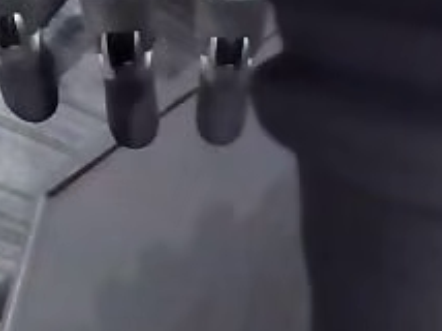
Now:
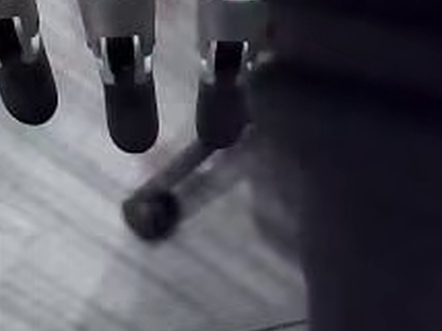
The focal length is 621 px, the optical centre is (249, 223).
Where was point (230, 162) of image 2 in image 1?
hidden
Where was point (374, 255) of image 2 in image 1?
on the gripper
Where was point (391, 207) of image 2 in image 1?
on the gripper
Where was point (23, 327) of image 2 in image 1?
out of view
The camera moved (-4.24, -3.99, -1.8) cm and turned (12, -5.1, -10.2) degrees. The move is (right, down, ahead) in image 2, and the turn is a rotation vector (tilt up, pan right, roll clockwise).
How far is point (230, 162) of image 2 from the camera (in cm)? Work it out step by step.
In image 1: hidden, so can't triangulate
Estimated depth ≈ 80.0 cm
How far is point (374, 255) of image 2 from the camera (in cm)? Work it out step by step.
In image 1: it moves with the camera, so can't triangulate
Estimated depth ≈ 6.2 cm
